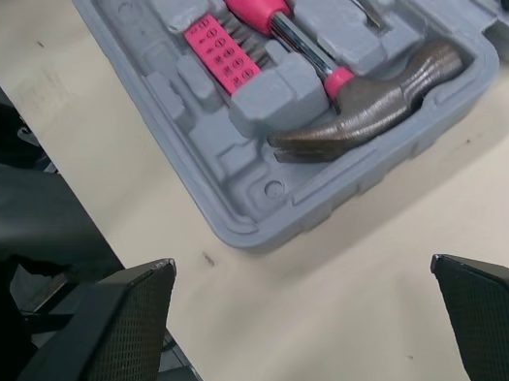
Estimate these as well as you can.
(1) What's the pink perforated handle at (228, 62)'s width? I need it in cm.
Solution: Around 1.6 cm, I'd say.
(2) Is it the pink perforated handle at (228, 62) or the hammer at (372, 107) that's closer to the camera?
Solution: The hammer.
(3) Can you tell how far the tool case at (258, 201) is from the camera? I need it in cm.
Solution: About 15.3 cm.
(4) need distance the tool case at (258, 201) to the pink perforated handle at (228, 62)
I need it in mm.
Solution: 63 mm or so.
